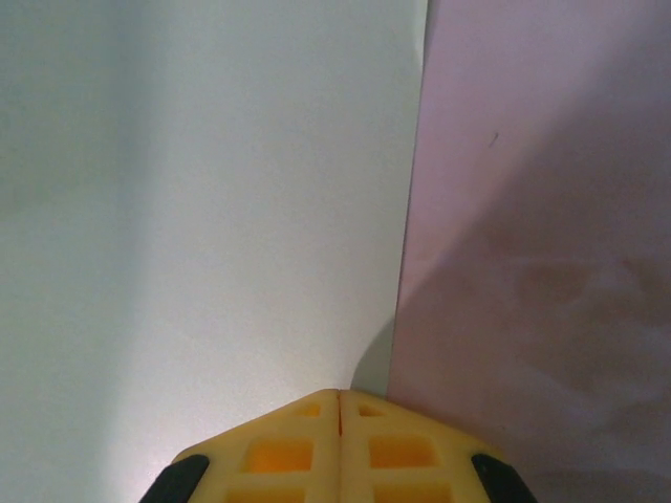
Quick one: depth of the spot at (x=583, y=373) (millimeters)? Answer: 63 millimeters
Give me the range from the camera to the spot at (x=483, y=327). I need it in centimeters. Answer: 7.0 centimeters
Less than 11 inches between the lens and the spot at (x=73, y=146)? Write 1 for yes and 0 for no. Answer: 1
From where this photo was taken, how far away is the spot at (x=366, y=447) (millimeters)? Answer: 67 millimeters
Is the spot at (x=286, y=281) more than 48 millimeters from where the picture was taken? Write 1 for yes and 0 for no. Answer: 1
